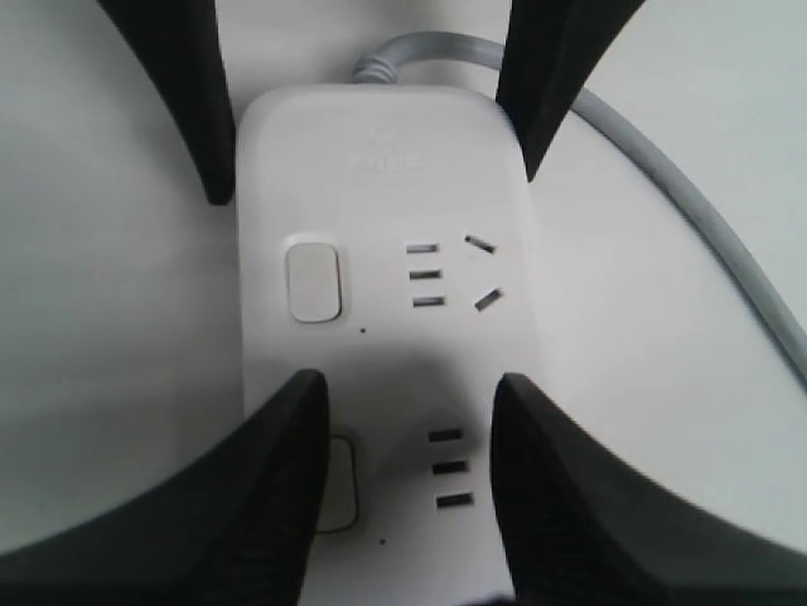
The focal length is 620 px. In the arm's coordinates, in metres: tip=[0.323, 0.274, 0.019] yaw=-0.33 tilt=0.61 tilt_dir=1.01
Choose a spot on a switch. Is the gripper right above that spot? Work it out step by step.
Switch: at (312, 261)
Spot straight below the gripper: (401, 449)
Offset right in the picture ≈ -0.020 m
Offset up in the picture ≈ 0.039 m
Picture right, in the arm's axes = (cos(yaw), sin(yaw)) = (cos(-0.33), sin(-0.33)) = (0.946, -0.324)
Picture up, in the arm's axes = (-sin(yaw), cos(yaw)) = (0.324, 0.946)
Move = offset right × picture right + offset up × picture up = -0.020 × (0.946, -0.324) + 0.039 × (0.324, 0.946) = (-0.006, 0.043) m
Goal = tip + move = (0.323, 0.274) + (-0.006, 0.043) = (0.317, 0.317) m
Length of the move = √((-0.006)² + 0.043²) = 0.043 m
Lined up (within 0.02 m)? 0.043 ≥ 0.02, so no
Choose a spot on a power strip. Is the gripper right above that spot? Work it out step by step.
Power strip: at (385, 213)
Spot straight below the gripper: (401, 449)
Offset right in the picture ≈ -0.004 m
Offset up in the picture ≈ 0.052 m
Picture right, in the arm's axes = (cos(yaw), sin(yaw)) = (cos(-0.33), sin(-0.33)) = (0.946, -0.324)
Picture up, in the arm's axes = (-sin(yaw), cos(yaw)) = (0.324, 0.946)
Move = offset right × picture right + offset up × picture up = -0.004 × (0.946, -0.324) + 0.052 × (0.324, 0.946) = (0.013, 0.050) m
Goal = tip + move = (0.323, 0.274) + (0.013, 0.050) = (0.336, 0.324) m
Length of the move = √(0.013² + 0.050²) = 0.052 m
Lined up (within 0.02 m)? 0.052 ≥ 0.02, so no
